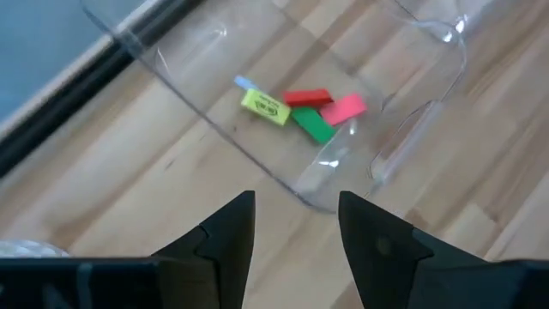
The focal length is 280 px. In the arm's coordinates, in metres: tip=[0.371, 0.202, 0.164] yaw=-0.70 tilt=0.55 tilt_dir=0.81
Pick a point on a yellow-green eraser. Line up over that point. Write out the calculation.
Yellow-green eraser: pixel (258, 102)
Where the gripper would land: (281, 209)
Error right in the image ≈ -0.025 m
Error up in the image ≈ 0.110 m
Image right, in the arm's axes = (cos(yaw), sin(yaw)) = (cos(-0.70), sin(-0.70)) = (0.765, -0.644)
Image up, in the arm's axes = (-sin(yaw), cos(yaw)) = (0.644, 0.765)
Move = error right × image right + error up × image up = -0.025 × (0.765, -0.644) + 0.110 × (0.644, 0.765) = (0.052, 0.100) m
Goal = tip + move = (0.371, 0.202) + (0.052, 0.100) = (0.423, 0.302) m
Distance to move = √(0.052² + 0.100²) = 0.113 m
Already lined up (within 0.02 m)? 0.113 ≥ 0.02, so no
